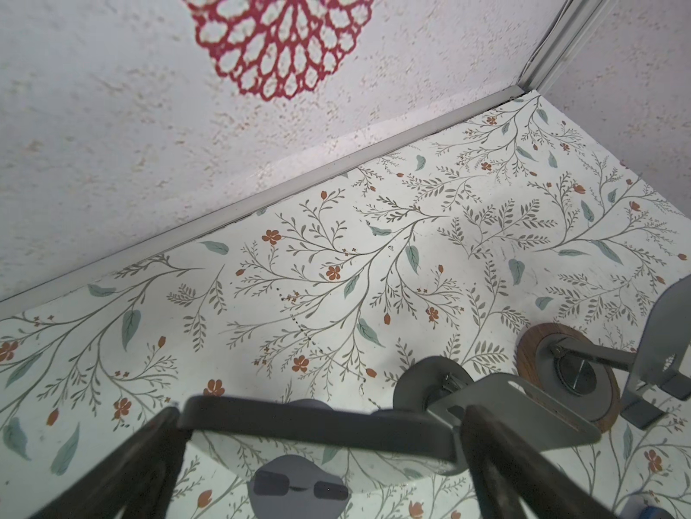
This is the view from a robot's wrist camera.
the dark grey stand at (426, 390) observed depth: 25.3 centimeters
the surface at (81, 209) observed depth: 22.8 centimeters
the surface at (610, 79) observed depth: 45.1 centimeters
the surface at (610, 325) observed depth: 30.3 centimeters
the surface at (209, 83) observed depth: 22.0 centimeters
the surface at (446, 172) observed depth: 36.5 centimeters
